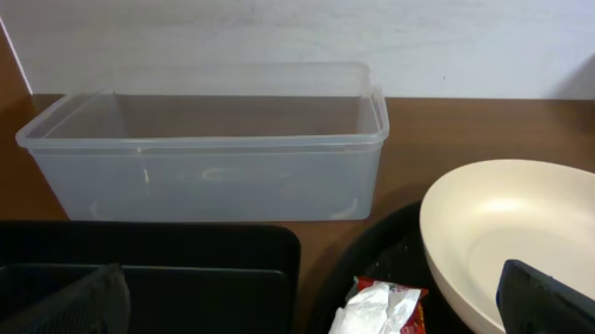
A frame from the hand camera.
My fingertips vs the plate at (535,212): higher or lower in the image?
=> The fingertips are lower in the image.
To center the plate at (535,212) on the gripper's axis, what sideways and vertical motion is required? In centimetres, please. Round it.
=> The sideways and vertical offset from the gripper's axis to the plate at (535,212) is 19 centimetres to the right and 13 centimetres down.
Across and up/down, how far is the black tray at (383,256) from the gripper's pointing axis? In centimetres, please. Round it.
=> You'd move 6 centimetres to the right and 15 centimetres down.
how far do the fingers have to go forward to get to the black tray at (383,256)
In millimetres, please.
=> Roughly 176 millimetres ahead of the tips.
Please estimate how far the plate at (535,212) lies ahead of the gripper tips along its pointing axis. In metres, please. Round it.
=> Estimated 0.21 metres.
